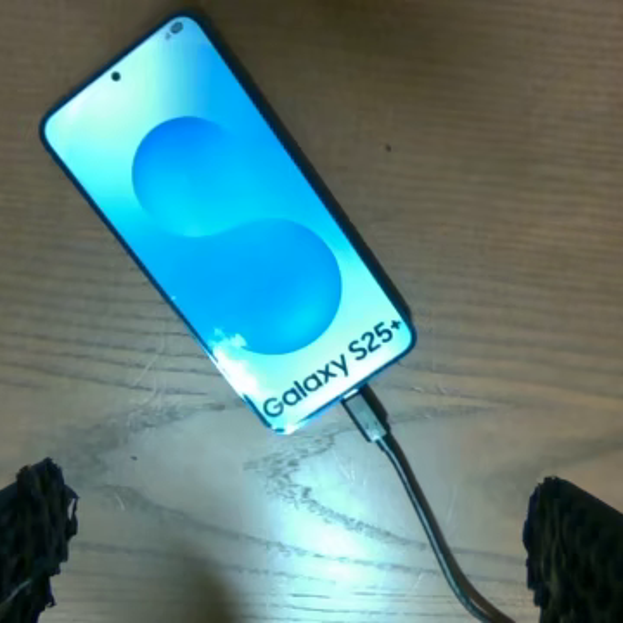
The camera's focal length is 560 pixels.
<question>how far left right up down to get on the phone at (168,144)</question>
<answer>Needs 0.048 m to the left and 0.036 m up to point at the phone.</answer>
<question>Would a 0.3 m advance of the TCP along its approach vector fall short of the phone? Return a boolean.</question>
<answer>false</answer>
